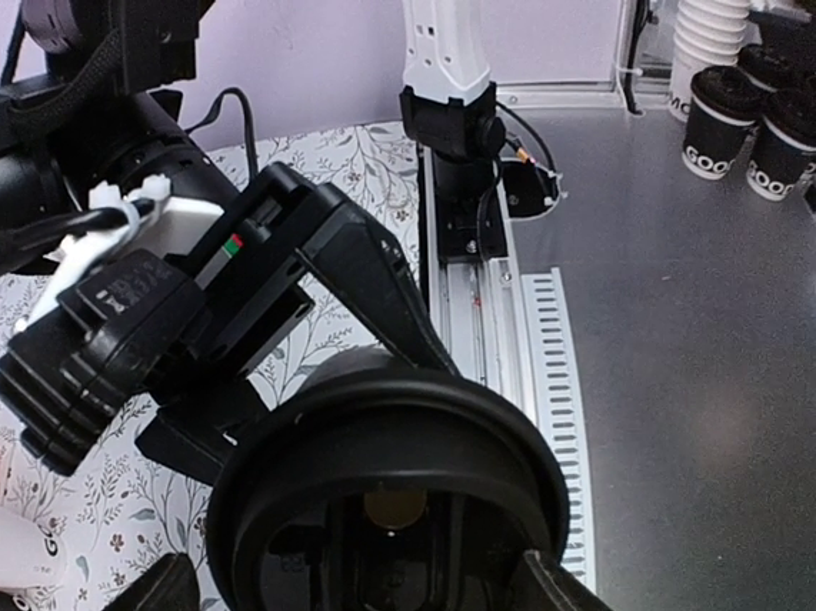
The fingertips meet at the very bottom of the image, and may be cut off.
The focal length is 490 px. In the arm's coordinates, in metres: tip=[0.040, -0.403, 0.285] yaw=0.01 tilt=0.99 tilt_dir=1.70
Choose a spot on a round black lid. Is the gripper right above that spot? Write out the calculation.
Round black lid: pixel (376, 514)
Going straight down, the gripper lands at: (356, 582)
Error right in the picture ~ 0.005 m
Error up in the picture ~ 0.014 m
Picture right, in the arm's axes = (cos(yaw), sin(yaw)) = (cos(0.01), sin(0.01)) = (1.000, 0.010)
Picture up, in the arm's axes = (-sin(yaw), cos(yaw)) = (-0.010, 1.000)
Move = error right * picture right + error up * picture up = 0.005 * (1.000, 0.010) + 0.014 * (-0.010, 1.000) = (0.005, 0.014) m
New position = tip + move = (0.040, -0.403) + (0.005, 0.014) = (0.045, -0.389) m
Distance to move = sqrt(0.005**2 + 0.014**2) = 0.015 m
Lined up (within 0.02 m)? 0.015 < 0.02, so yes
